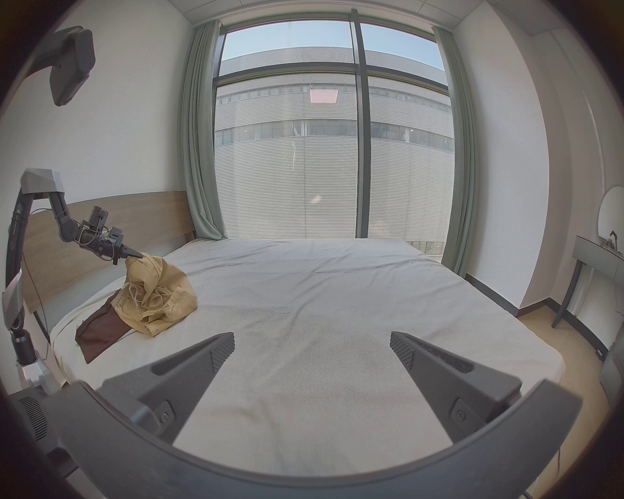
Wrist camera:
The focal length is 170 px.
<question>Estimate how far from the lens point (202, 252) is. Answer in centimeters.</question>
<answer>Maybe 108.6 centimeters.</answer>
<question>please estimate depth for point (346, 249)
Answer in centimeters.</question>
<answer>I'd estimate 115.8 centimeters.</answer>
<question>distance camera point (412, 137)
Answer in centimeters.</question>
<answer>Around 122.8 centimeters.</answer>
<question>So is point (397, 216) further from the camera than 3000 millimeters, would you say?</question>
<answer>no</answer>
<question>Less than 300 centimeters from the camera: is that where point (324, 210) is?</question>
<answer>yes</answer>
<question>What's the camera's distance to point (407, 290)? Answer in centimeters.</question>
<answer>Looks like 63.0 centimeters.</answer>
